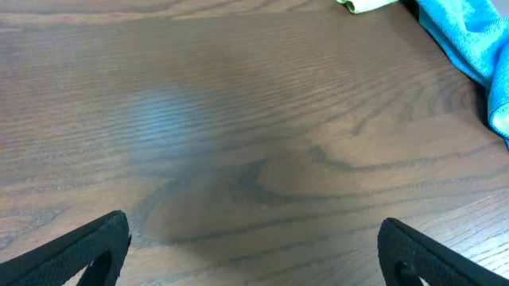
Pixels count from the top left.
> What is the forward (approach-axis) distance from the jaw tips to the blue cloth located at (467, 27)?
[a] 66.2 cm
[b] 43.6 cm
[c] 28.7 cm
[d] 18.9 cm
[c] 28.7 cm
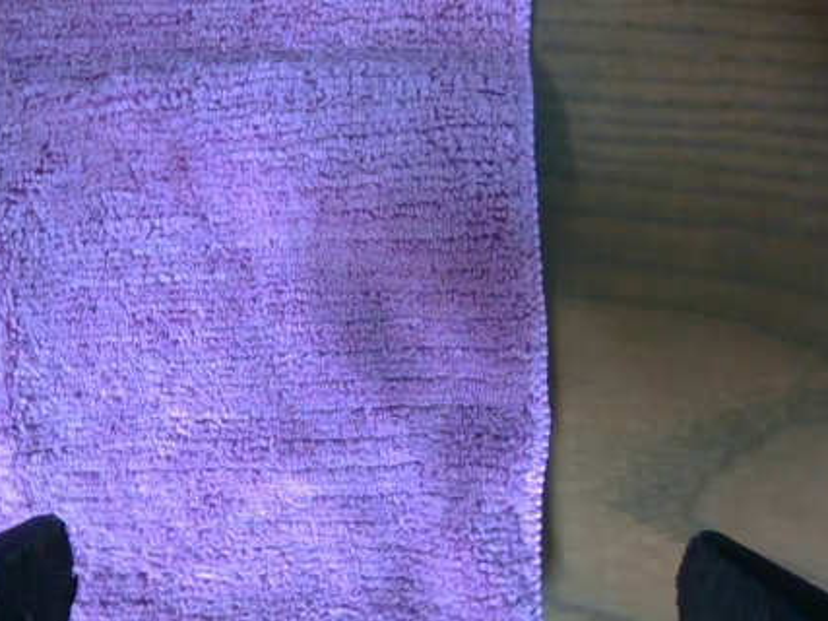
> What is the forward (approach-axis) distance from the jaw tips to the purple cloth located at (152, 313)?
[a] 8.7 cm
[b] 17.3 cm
[a] 8.7 cm
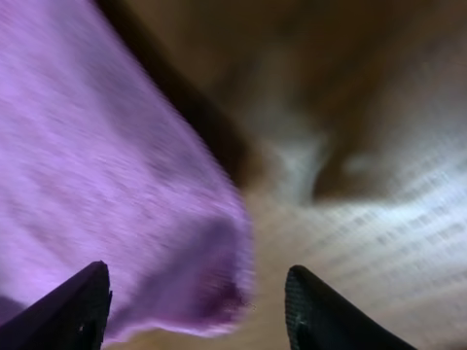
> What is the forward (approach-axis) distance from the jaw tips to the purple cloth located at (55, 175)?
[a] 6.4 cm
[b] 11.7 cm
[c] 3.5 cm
[a] 6.4 cm
